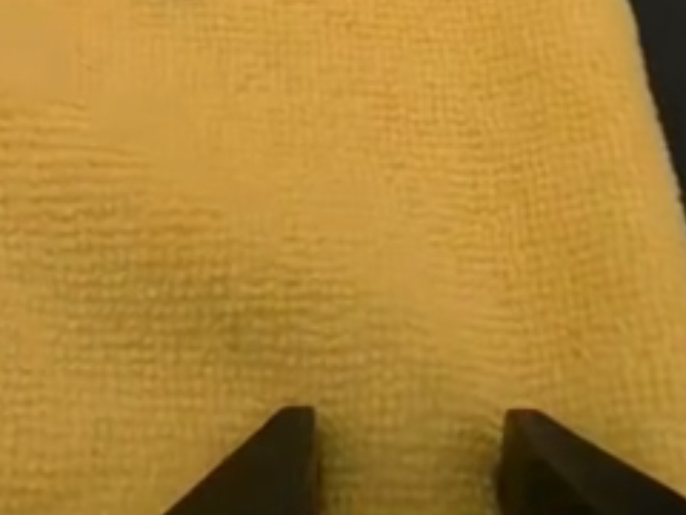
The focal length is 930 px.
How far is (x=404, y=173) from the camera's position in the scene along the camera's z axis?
0.117 metres

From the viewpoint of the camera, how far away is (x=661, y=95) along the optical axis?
5.07 inches

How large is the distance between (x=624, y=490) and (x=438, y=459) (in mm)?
28

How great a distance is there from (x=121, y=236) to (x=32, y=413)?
0.078ft

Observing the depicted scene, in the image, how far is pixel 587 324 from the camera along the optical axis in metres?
0.111

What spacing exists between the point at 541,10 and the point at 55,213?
6.9 centimetres

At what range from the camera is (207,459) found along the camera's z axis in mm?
108

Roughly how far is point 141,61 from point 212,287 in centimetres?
3.3

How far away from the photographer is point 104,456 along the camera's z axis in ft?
0.347

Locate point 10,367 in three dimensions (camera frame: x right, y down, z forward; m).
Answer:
(-0.040, 0.013, 0.109)

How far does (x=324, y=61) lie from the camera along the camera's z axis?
0.123 meters

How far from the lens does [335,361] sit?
109 millimetres

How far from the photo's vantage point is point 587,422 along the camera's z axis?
107mm

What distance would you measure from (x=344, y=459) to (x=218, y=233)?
0.102ft

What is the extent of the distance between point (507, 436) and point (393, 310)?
0.066 ft

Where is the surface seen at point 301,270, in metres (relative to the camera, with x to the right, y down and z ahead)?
(-0.005, 0.002, 0.112)

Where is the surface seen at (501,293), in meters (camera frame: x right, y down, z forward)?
(0.019, 0.004, 0.112)

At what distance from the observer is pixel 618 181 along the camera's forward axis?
0.384 ft
